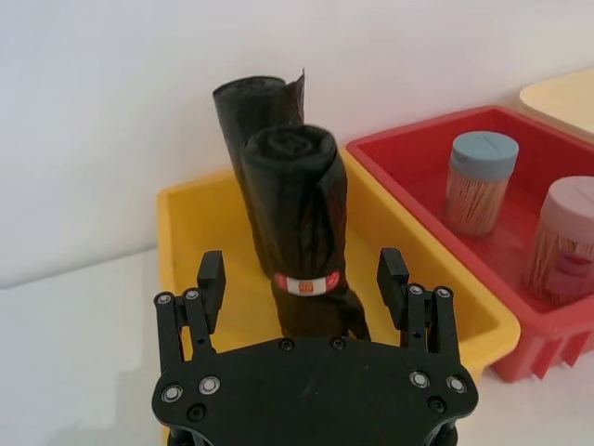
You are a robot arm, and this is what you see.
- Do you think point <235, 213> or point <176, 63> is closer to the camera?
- point <176, 63>
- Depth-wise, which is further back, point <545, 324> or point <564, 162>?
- point <564, 162>
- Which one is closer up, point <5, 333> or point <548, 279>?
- point <548, 279>
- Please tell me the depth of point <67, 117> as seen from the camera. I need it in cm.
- 29.7 centimeters
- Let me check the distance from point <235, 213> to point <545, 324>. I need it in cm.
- 27.3 centimeters
